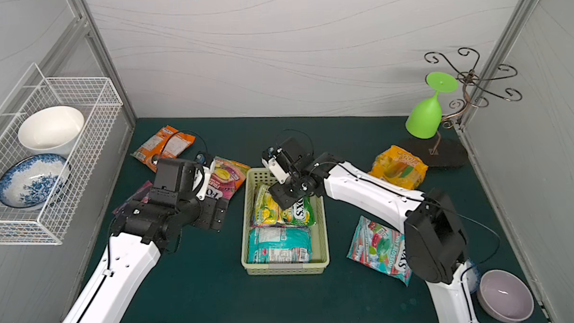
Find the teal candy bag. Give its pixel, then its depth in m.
(265, 244), 0.906 m
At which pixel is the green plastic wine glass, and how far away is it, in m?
(424, 121), 0.926 m
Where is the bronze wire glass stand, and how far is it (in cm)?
(435, 151), 113.4 cm
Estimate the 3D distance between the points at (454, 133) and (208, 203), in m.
0.929
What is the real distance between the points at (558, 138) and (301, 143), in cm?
64.5
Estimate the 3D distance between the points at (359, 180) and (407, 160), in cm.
49.7
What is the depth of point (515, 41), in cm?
101.8
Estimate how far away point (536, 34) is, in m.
0.941
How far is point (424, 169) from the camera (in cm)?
106.0
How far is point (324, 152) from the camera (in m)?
0.691
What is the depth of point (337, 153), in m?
0.686
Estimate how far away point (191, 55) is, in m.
1.075
